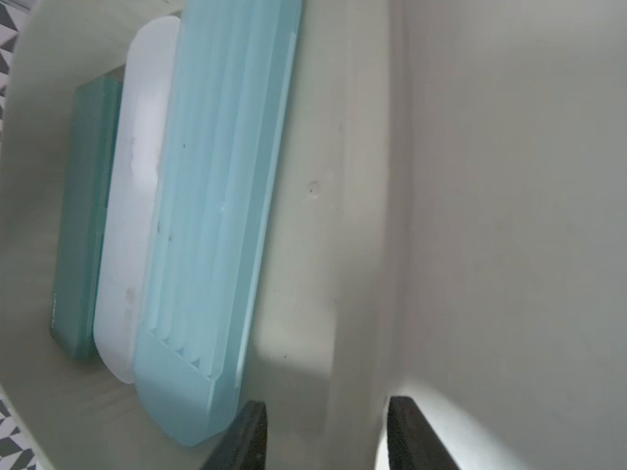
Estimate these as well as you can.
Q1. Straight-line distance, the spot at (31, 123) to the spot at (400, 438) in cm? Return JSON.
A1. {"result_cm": 29.3}

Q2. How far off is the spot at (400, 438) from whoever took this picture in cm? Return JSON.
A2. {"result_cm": 7.4}

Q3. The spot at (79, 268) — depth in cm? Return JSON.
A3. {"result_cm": 21.2}

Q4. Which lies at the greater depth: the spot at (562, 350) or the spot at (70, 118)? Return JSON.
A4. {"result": "spot at (70, 118)"}

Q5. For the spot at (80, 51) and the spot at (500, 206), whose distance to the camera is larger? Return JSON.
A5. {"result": "spot at (80, 51)"}

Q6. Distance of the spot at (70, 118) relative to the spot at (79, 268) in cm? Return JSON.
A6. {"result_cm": 10.7}

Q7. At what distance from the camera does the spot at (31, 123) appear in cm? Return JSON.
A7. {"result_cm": 21.5}

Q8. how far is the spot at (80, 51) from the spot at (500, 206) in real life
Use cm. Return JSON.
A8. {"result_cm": 26.7}

